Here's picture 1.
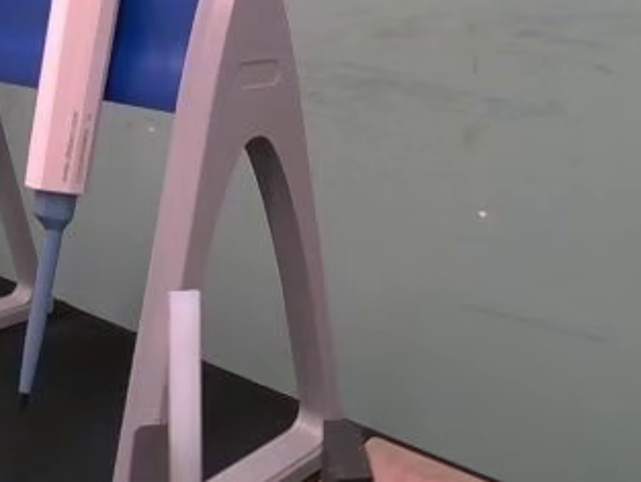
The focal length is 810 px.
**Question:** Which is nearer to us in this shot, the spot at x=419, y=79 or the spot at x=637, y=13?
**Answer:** the spot at x=637, y=13

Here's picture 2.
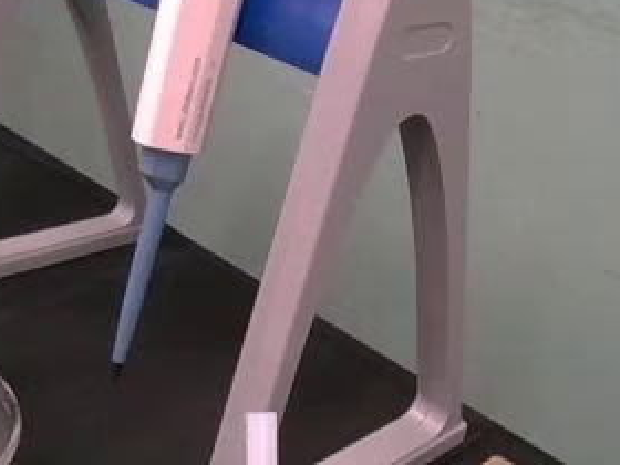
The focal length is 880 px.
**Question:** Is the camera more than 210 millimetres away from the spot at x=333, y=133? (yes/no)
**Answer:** yes

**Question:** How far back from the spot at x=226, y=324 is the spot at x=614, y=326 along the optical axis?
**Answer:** 187 millimetres

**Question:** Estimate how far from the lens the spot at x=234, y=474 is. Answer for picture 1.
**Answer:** 422 millimetres

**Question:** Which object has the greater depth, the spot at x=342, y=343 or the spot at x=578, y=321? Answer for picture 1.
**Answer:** the spot at x=342, y=343

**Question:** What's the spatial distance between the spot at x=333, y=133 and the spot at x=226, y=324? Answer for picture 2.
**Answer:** 255 millimetres

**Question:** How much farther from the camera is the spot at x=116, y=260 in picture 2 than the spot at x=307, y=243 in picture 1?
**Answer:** 185 millimetres

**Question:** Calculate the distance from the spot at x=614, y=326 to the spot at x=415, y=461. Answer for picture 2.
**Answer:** 360 millimetres

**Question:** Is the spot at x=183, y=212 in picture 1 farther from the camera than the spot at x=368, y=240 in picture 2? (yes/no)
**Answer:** no

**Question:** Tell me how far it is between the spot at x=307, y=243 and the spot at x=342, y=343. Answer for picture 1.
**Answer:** 452 millimetres

